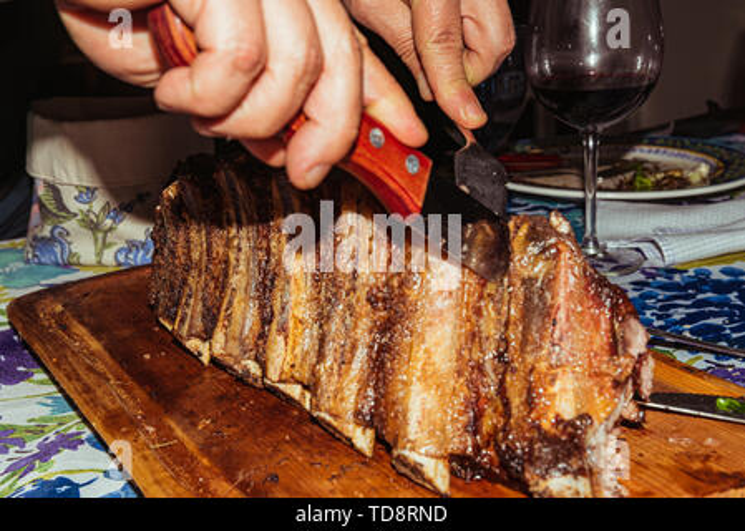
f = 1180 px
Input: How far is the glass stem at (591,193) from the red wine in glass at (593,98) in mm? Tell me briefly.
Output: I'd say 73 mm.
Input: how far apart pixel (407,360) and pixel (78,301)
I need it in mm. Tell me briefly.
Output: Estimated: 297 mm.
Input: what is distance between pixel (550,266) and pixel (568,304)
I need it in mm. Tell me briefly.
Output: They're about 22 mm apart.
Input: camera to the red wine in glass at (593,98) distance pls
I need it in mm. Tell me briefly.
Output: I'd say 768 mm.
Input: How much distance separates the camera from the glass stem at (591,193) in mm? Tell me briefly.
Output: The depth is 811 mm.
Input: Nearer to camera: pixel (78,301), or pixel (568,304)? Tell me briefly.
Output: Pixel (568,304) is in front.
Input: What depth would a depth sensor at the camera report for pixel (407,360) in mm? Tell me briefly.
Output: Approximately 599 mm.
